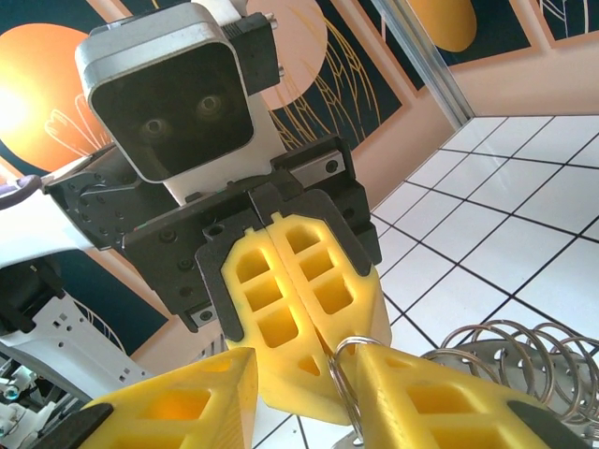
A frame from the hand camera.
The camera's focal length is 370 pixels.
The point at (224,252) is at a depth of thirteen centimetres.
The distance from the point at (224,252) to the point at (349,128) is seventy-one centimetres.
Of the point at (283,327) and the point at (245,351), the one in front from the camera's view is the point at (245,351).
